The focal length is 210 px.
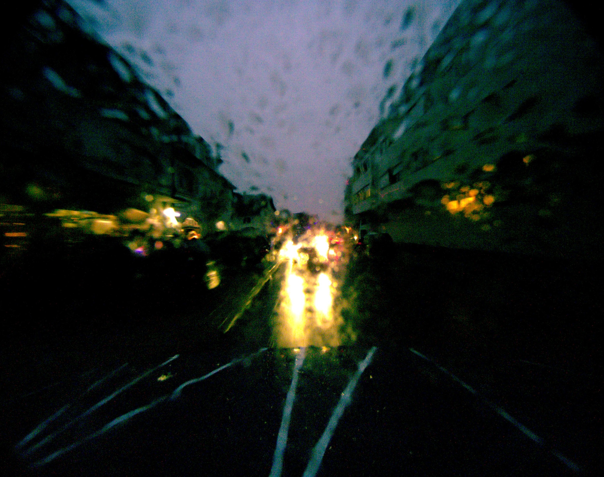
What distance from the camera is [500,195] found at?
8.26 metres

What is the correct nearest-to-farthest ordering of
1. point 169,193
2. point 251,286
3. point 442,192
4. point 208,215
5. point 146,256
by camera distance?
point 146,256
point 251,286
point 442,192
point 169,193
point 208,215

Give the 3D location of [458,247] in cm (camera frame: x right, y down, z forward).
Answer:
(767, 33, 1045)

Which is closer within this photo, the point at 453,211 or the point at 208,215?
the point at 453,211

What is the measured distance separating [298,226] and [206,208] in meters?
47.0

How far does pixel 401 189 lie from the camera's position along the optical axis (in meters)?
14.7

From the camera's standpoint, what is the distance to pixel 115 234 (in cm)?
1067

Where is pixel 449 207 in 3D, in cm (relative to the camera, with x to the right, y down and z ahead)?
(772, -175, 1121)

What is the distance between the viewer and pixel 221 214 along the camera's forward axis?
1950 cm

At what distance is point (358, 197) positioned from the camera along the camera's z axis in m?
25.9

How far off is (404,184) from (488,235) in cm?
650

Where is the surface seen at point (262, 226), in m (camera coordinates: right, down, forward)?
(-7.57, -2.59, 39.72)

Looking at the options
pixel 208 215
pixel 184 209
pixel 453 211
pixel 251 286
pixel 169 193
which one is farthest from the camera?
pixel 208 215

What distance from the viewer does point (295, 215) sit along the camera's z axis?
66.7 m

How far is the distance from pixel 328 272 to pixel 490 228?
6.84 metres

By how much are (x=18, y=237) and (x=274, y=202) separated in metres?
39.1

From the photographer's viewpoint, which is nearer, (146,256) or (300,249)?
(146,256)

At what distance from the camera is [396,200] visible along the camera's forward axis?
1543 centimetres

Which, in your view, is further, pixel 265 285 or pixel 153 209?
pixel 153 209

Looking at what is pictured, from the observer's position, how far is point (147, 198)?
34.3 feet

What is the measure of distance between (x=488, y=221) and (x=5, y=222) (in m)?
17.2

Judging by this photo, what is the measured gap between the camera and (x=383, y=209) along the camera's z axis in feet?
65.8

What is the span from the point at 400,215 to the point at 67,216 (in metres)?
19.1
